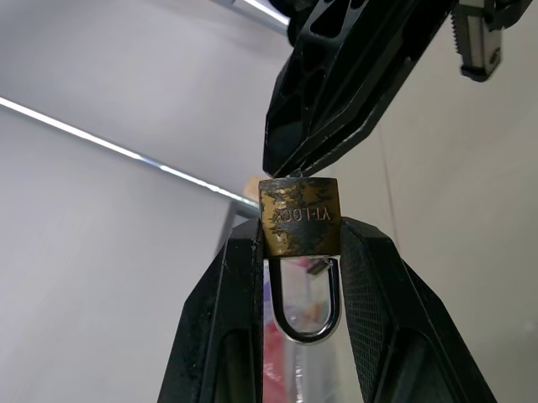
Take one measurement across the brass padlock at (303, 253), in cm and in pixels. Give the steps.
Actual size ≈ 4.9 cm
Edge pixels: (297, 177), (311, 342)
Apparent size = √((311 - 297)² + (342 - 177)²) = 166 px
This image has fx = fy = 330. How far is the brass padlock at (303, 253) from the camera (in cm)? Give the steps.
Distance = focal length · actual size / apparent size = 330 · 4.9 / 166 = 9.7 cm
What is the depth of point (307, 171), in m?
0.107
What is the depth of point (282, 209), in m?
0.099
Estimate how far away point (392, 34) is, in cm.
8.3
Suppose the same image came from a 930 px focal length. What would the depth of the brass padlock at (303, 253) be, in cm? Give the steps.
Distance = focal length · actual size / apparent size = 930 · 4.9 / 166 = 27.5 cm
